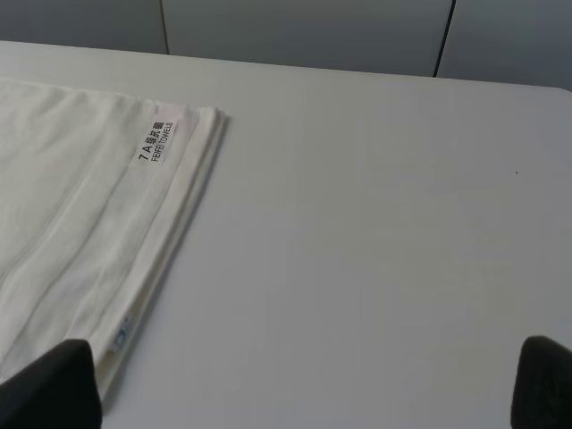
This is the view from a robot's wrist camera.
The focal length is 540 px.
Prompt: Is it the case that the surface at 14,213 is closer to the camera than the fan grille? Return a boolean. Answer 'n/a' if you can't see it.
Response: n/a

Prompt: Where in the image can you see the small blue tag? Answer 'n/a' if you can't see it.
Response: 122,332

